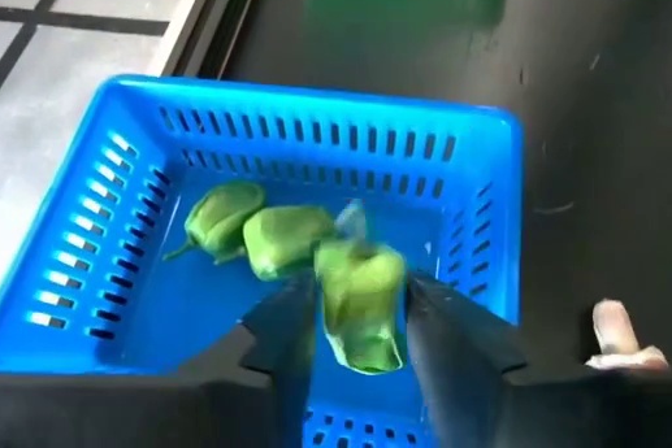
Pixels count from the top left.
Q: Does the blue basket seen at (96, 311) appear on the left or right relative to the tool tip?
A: left
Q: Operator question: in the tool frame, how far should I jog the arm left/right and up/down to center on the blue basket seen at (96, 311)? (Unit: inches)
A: left by 3.9 and down by 1.3
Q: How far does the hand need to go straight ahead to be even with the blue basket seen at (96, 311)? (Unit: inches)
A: 1.7
